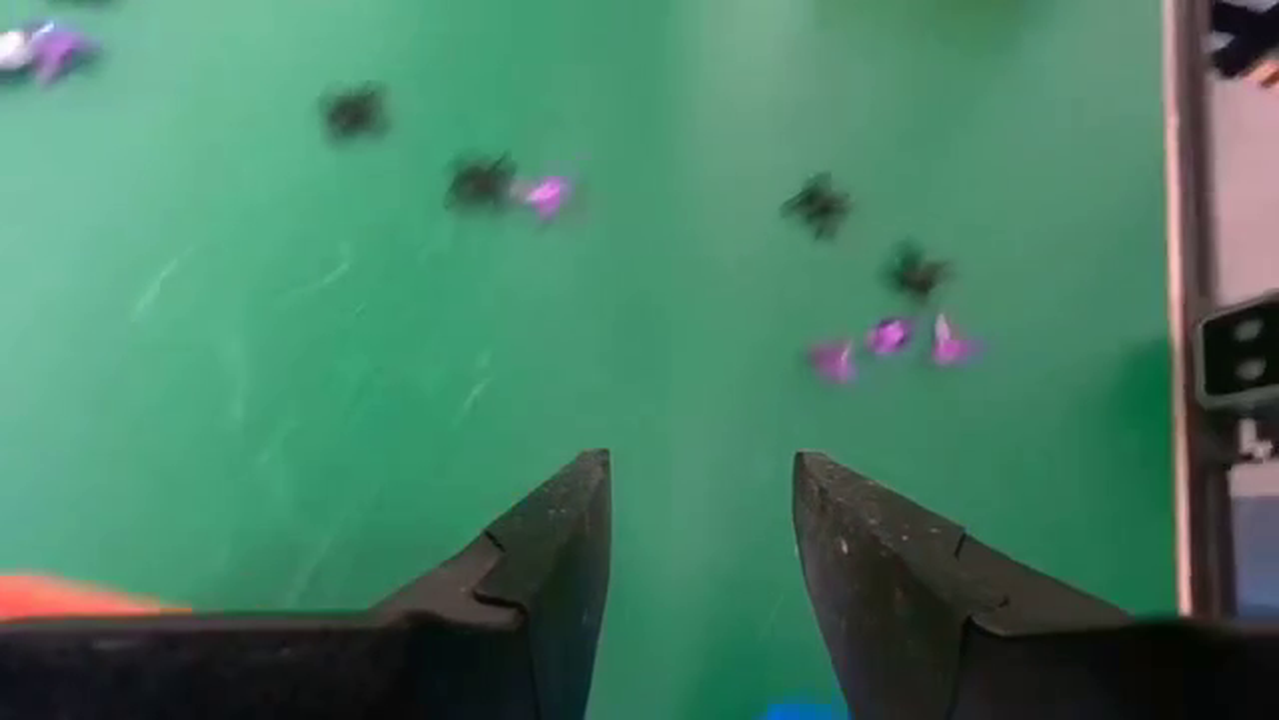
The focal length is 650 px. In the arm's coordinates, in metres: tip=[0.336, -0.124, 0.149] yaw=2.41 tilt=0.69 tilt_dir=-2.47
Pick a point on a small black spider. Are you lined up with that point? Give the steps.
Small black spider: at (820, 203)
Going straight down, the gripper lands at: (620, 539)
Gap right in the picture ≈ 0.092 m
Gap up in the picture ≈ 0.152 m
Picture right, in the arm's axes = (cos(yaw), sin(yaw)) = (cos(2.41), sin(2.41)) = (-0.744, 0.668)
Picture up, in the arm's axes = (-sin(yaw), cos(yaw)) = (-0.668, -0.744)
Move = gap right · picture right + gap up · picture up = 0.092 · (-0.744, 0.668) + 0.152 · (-0.668, -0.744) = (-0.170, -0.052) m
Goal = tip + move = (0.336, -0.124) + (-0.170, -0.052) = (0.166, -0.176) m
Distance to move = √((-0.170)² + (-0.052)²) = 0.178 m
Lined up (within 0.02 m)? 0.178 ≥ 0.02, so no
